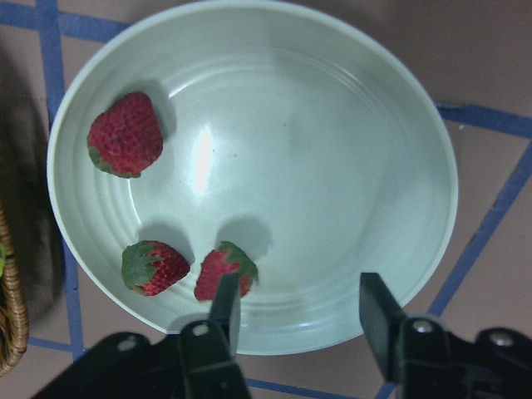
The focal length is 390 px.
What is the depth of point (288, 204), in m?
0.21
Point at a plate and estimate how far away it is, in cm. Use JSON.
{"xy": [307, 155], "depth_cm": 19.2}
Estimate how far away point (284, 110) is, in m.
0.18
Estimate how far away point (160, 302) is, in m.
0.23
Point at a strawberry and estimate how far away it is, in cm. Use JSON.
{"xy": [125, 139], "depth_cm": 16.6}
